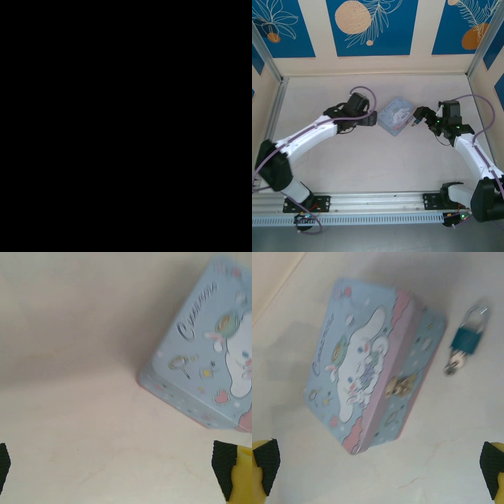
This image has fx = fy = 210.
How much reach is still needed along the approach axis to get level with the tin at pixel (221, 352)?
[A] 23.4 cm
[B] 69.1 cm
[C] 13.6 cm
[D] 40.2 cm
[C]
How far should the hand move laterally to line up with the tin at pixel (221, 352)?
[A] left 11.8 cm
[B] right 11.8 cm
[B]
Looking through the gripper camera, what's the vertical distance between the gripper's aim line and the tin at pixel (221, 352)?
up 0.3 cm
